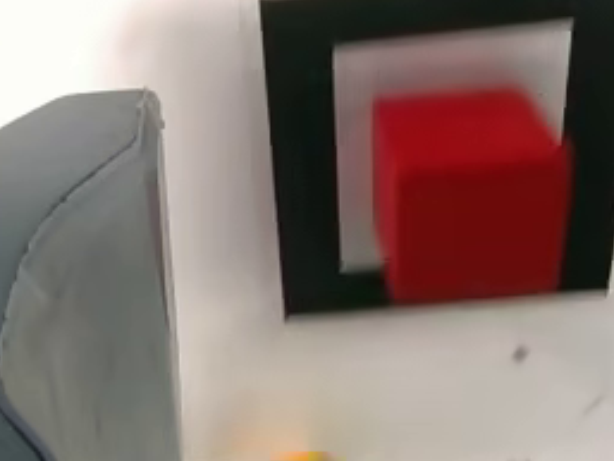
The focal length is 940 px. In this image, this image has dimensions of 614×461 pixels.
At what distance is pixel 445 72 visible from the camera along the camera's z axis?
0.835 ft

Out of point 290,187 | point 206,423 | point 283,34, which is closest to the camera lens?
point 283,34

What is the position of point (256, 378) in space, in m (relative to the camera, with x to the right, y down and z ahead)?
(-0.017, 0.048, 0.307)

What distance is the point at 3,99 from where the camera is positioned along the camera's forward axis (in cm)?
24.5

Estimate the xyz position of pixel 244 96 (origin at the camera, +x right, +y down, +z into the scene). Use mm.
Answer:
(-17, -36, 252)

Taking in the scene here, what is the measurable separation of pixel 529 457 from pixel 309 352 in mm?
90

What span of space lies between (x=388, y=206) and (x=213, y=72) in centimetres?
5.7

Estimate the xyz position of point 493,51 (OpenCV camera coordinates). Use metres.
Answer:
(0.048, -0.047, 0.252)

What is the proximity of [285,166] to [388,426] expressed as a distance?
10.7cm

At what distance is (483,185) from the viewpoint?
0.751ft

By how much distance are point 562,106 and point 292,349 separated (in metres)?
0.11

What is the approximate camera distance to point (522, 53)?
254 millimetres

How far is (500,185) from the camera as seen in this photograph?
0.23 m

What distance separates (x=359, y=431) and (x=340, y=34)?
0.467 ft

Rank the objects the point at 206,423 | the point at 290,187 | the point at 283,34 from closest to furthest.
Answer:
the point at 283,34 < the point at 290,187 < the point at 206,423

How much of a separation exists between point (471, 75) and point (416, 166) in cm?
4.3

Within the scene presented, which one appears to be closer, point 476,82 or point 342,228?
point 476,82

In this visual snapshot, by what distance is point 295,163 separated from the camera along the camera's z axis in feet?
0.87

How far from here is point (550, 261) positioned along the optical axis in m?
0.24

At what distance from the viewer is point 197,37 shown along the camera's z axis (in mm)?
241

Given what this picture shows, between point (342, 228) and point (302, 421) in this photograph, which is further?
point (302, 421)

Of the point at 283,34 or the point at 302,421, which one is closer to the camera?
the point at 283,34

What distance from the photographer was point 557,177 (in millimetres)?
230
